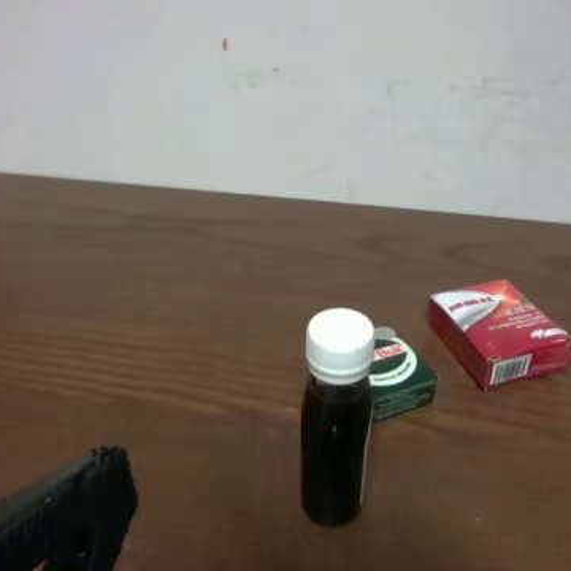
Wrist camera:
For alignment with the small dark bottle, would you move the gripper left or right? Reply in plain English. Left!
